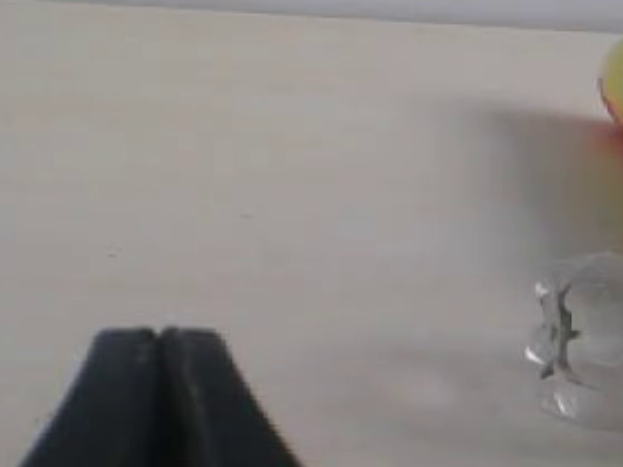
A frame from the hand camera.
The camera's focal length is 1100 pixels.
Measured in 3D, the distance from point (48,10) to point (574,226) is 13 inches.
The distance from the camera to point (48,10) is 26 inches.
Relative to the camera, point (139,367) sits at a depth of 4 inches.
The Euclidean distance from point (266,240) to point (128,32) measures 9 inches.
Measured from the camera, point (295,175) is 21 inches away.
